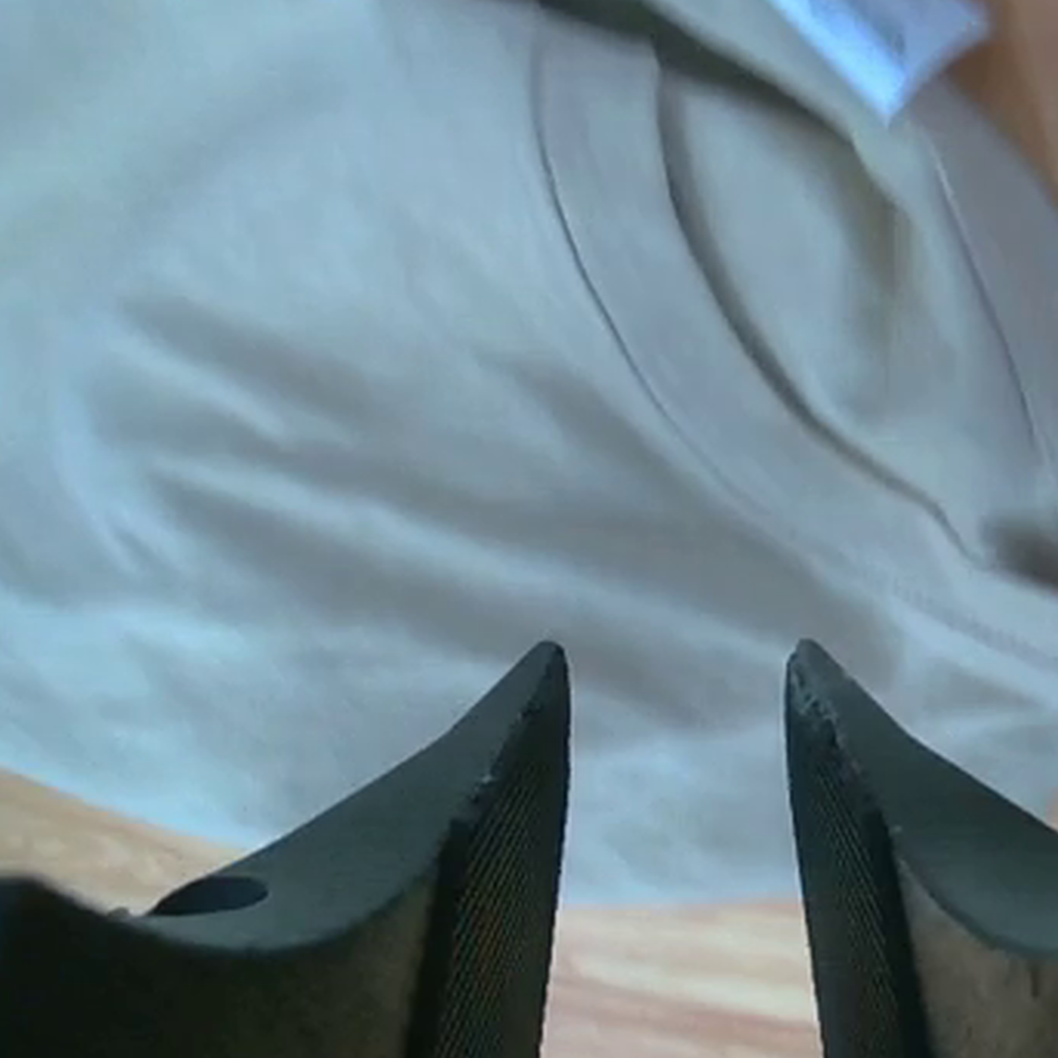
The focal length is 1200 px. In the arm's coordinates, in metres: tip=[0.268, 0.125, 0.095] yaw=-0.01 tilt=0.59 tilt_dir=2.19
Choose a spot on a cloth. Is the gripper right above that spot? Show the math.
Cloth: pixel (325, 285)
Spot straight below the gripper: (802, 514)
Gap right in the picture ≈ -0.068 m
Gap up in the picture ≈ 0.038 m
Picture right, in the arm's axes = (cos(yaw), sin(yaw)) = (cos(-0.01), sin(-0.01)) = (1.000, -0.010)
Picture up, in the arm's axes = (-sin(yaw), cos(yaw)) = (0.010, 1.000)
Move = gap right × picture right + gap up × picture up = -0.068 × (1.000, -0.010) + 0.038 × (0.010, 1.000) = (-0.068, 0.039) m
Target = tip + move = (0.268, 0.125) + (-0.068, 0.039) = (0.200, 0.164) m
Length of the move = √((-0.068)² + 0.039²) = 0.078 m
Lined up (within 0.02 m)? 0.078 ≥ 0.02, so no
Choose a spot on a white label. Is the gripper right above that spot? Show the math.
White label: pixel (889, 20)
Spot straight below the gripper: (802, 514)
Gap right in the picture ≈ 0.010 m
Gap up in the picture ≈ 0.075 m
Picture right, in the arm's axes = (cos(yaw), sin(yaw)) = (cos(-0.01), sin(-0.01)) = (1.000, -0.010)
Picture up, in the arm's axes = (-sin(yaw), cos(yaw)) = (0.010, 1.000)
Move = gap right × picture right + gap up × picture up = 0.010 × (1.000, -0.010) + 0.075 × (0.010, 1.000) = (0.011, 0.075) m
Target = tip + move = (0.268, 0.125) + (0.011, 0.075) = (0.279, 0.200) m
Length of the move = √(0.011² + 0.075²) = 0.076 m
Lined up (within 0.02 m)? 0.076 ≥ 0.02, so no
